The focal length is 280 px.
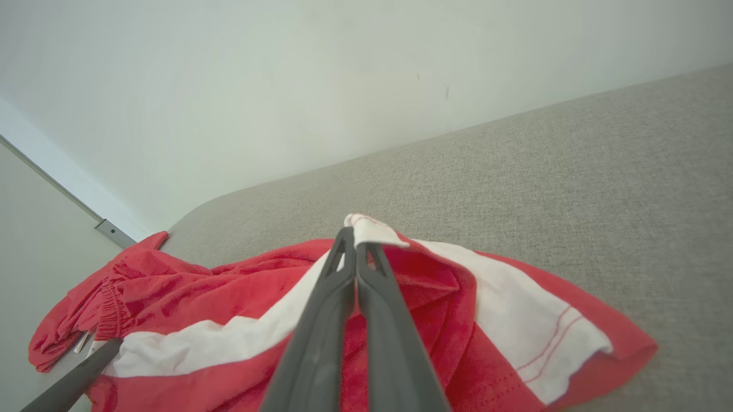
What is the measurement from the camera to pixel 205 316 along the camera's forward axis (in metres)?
0.180

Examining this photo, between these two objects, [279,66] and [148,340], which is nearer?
[148,340]

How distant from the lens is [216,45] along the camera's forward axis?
489 mm

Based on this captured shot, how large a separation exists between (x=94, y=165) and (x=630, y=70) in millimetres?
1341

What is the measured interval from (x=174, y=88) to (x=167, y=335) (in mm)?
604

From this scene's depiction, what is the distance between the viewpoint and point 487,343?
0.118m

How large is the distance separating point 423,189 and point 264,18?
41.4 cm

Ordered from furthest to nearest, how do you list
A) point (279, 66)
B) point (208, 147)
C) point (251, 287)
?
1. point (208, 147)
2. point (279, 66)
3. point (251, 287)

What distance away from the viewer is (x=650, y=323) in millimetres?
107

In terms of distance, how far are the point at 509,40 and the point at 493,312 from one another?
39.1 centimetres

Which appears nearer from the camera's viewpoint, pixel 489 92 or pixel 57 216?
pixel 489 92

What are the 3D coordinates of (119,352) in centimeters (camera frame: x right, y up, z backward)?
(-20.1, -10.0, -21.7)

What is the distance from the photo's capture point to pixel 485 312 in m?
0.126

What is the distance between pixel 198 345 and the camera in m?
0.164

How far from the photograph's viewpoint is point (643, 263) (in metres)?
0.123

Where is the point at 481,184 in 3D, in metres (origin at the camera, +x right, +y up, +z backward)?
(0.085, 0.034, -0.213)

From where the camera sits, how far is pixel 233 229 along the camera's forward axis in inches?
14.50

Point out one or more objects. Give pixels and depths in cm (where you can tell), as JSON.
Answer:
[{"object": "hem", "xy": [367, 226]}, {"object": "garment", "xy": [240, 338], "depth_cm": 14.7}]
